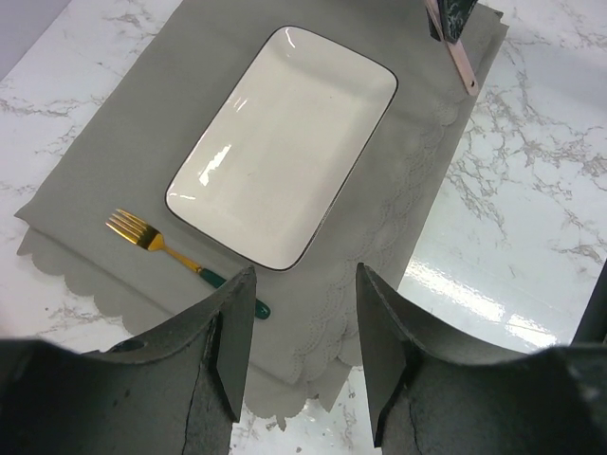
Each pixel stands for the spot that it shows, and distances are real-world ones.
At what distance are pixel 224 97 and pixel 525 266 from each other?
37.6cm

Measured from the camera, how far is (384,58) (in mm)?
431

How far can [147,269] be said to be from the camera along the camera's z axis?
0.381 metres

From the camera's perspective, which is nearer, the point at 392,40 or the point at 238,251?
the point at 238,251

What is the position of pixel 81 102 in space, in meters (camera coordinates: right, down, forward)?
(-0.271, -0.150, 0.438)

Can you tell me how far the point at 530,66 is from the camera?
17.08 inches

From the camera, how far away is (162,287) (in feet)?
1.236

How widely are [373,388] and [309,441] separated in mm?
289

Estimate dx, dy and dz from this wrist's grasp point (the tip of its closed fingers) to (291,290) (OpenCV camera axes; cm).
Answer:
(-1.5, 4.4, 22.5)

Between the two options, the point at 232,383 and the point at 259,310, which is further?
the point at 259,310

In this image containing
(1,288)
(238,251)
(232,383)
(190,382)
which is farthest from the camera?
(1,288)

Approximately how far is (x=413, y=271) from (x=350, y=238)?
74 millimetres

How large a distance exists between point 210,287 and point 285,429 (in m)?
0.155

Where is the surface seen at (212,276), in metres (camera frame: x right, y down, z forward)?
(-0.097, 0.048, 0.375)

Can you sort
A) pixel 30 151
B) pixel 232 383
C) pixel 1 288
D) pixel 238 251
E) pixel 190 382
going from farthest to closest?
1. pixel 30 151
2. pixel 1 288
3. pixel 238 251
4. pixel 232 383
5. pixel 190 382

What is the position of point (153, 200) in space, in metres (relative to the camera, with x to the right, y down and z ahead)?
(-0.168, -0.030, 0.400)

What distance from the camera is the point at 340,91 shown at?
41.3 cm

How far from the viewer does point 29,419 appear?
3.5cm

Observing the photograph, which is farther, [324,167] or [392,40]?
[392,40]

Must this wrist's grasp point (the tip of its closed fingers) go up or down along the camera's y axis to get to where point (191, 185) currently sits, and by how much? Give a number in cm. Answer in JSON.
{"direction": "up", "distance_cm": 6.3}

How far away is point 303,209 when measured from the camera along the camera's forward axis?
37.9cm

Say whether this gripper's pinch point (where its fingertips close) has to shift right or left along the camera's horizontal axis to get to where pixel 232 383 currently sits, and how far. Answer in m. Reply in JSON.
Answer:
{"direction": "left", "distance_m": 0.020}

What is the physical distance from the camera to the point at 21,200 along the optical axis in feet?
1.349

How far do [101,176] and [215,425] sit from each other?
393 millimetres

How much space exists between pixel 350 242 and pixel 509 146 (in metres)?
0.212

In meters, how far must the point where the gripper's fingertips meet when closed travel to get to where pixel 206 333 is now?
0.070

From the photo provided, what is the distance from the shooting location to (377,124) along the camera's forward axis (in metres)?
0.384
